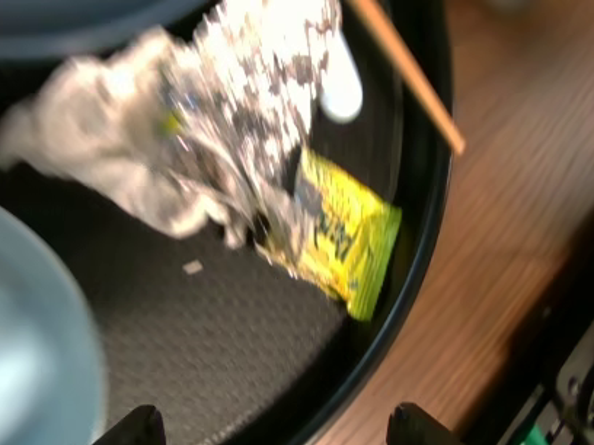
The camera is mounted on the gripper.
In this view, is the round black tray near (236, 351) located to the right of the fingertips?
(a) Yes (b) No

b

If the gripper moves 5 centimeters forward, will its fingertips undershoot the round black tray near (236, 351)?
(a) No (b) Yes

b

